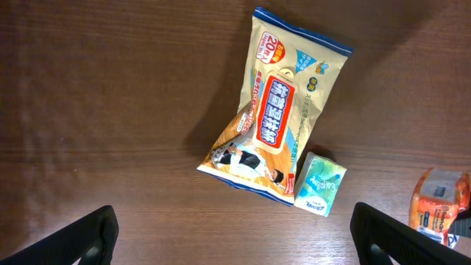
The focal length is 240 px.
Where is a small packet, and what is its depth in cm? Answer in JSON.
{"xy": [321, 176], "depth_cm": 31.6}
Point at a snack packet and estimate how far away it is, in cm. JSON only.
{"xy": [296, 59], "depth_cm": 30.0}
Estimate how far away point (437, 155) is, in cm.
36.0
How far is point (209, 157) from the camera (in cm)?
29.6
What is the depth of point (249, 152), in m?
0.282
